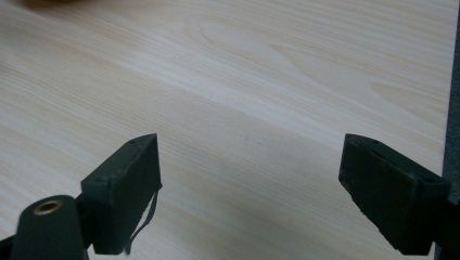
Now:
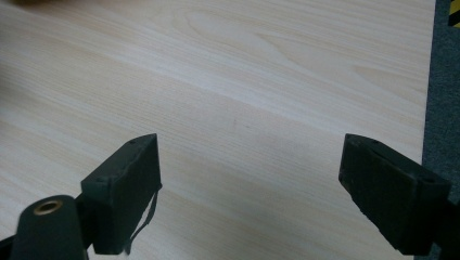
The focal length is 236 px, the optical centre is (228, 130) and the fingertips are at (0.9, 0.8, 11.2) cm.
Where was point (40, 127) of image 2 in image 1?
[48, 136]
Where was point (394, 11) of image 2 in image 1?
[414, 25]
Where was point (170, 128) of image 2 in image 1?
[181, 142]
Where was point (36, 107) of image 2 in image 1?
[45, 116]
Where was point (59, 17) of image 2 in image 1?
[69, 22]
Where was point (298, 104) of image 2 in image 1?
[313, 121]
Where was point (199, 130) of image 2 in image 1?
[209, 145]
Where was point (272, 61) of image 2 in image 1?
[287, 74]
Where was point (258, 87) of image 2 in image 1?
[272, 101]
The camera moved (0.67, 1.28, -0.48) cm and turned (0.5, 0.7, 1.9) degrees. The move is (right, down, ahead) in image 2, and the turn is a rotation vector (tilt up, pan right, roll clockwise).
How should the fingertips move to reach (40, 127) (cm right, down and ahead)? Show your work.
Same point in image 1: (48, 136)
Lens distortion: small
With the camera's turn undone = (48, 136) rotated by (-0.5, -0.7, -1.9) degrees = (44, 144)
Disparity in y = 144 - 127 = 17 px
Pixels from centre = 144 - 130 = 14 px
Depth = (focal length · move down - pixels from centre · move ahead) / disparity = (236 · 1.28 - 14 · (-0.48)) / 17 = (302.08 - (-6.72)) / 17 = 308.8 / 17 = 18.2 cm
Right of the camera ≈ -14.7 cm
Down from the camera ≈ -0.3 cm
From the fingertips = (right, down, depth) - fingertips = (-14.7, -0.3, 18.2) - (0.9, 0.8, 11.2) = (-15.6, -1.1, 7.0) cm
Between the fingers? no
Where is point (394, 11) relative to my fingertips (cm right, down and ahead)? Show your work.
Same point in image 1: (414, 25)
Lens distortion: small
With the camera's turn undone = (414, 25) rotated by (-0.5, -0.7, -1.9) degrees = (405, 22)
Disparity in x = 405 - 394 = 11 px
Pixels from centre = 405 - 228 = 177 px
Depth = (focal length · move right - pixels from centre · move ahead) / disparity = (236 · 0.67 - 177 · (-0.48)) / 11 = (158.12 - (-84.96)) / 11 = 243.08 / 11 = 22.1 cm
Right of the camera ≈ 15.7 cm
Down from the camera ≈ -11.3 cm
From the fingertips = (right, down, depth) - fingertips = (15.7, -11.3, 22.1) - (0.9, 0.8, 11.2) = (14.8, -12.1, 10.9) cm
Between the fingers? no
